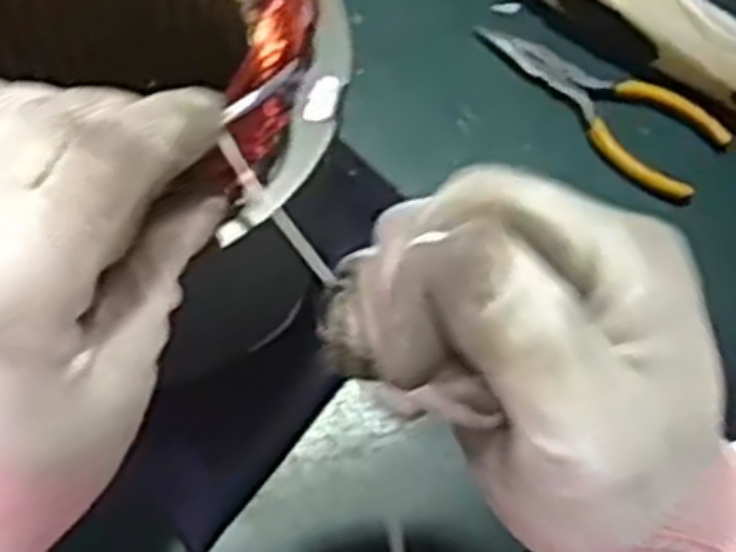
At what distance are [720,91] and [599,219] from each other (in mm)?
297

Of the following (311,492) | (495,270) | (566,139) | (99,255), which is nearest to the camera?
(495,270)

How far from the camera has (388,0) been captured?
1.762 feet

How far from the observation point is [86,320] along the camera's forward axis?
0.283 meters

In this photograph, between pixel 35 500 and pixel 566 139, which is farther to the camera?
pixel 566 139

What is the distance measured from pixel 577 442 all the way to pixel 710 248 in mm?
322

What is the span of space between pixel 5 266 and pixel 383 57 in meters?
0.314

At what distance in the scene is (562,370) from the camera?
9.53 inches

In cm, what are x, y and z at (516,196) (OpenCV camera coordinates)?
(3.2, -1.7, 24.4)

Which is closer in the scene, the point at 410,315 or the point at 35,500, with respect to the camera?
the point at 410,315

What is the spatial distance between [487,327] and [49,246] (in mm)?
100

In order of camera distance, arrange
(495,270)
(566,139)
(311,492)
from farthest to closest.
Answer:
(566,139), (311,492), (495,270)

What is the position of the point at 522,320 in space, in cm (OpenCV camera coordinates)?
(3.2, 0.9, 23.8)

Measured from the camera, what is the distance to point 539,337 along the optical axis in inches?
9.43

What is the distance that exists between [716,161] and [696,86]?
3.6cm

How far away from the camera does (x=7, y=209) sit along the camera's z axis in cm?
25.5

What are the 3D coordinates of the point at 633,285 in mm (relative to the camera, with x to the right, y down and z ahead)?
(59, 2, 255)

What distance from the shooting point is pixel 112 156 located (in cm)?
26.1

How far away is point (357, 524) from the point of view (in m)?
0.448

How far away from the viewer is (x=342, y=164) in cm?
47.9

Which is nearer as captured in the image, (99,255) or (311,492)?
(99,255)

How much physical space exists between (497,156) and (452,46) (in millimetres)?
58

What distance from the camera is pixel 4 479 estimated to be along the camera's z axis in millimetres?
264
